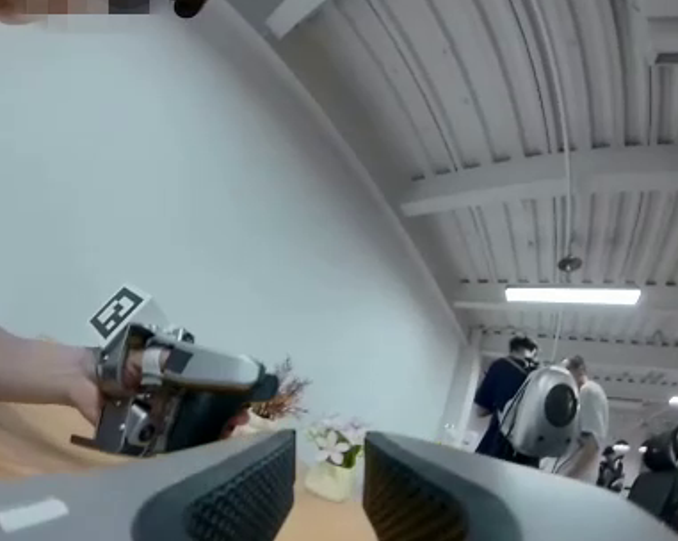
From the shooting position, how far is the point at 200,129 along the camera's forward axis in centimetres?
126.5

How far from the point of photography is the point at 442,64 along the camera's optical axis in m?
1.531

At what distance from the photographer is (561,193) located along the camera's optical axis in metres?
1.585

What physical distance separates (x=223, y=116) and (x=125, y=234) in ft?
2.759

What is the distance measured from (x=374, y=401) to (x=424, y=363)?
1.006 metres

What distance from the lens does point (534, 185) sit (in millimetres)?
1656

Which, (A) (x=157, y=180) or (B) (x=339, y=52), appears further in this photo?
(B) (x=339, y=52)

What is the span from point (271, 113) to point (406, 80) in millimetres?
984

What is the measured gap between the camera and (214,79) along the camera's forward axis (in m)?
1.312

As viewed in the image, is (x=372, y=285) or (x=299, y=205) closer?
(x=299, y=205)

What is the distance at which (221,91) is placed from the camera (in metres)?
1.346

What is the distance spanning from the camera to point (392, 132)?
2153 mm

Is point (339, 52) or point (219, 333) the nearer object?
point (219, 333)

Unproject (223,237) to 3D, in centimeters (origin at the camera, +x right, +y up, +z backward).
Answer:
(-61.3, 18.3, -136.5)

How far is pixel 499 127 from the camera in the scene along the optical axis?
1727mm

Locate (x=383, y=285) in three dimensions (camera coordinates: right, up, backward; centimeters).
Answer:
(40.2, -13.4, -240.4)

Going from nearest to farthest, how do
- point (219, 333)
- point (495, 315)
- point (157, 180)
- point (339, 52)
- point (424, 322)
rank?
point (157, 180), point (219, 333), point (339, 52), point (424, 322), point (495, 315)

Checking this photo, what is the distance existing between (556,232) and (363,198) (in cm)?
188.4

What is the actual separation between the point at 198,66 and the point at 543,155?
2.358m

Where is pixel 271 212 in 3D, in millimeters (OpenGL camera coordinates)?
(-405, 353, -1588)

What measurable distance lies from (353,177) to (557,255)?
2.264m

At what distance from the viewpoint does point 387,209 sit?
2.348m

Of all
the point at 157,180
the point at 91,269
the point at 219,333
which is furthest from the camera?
the point at 219,333
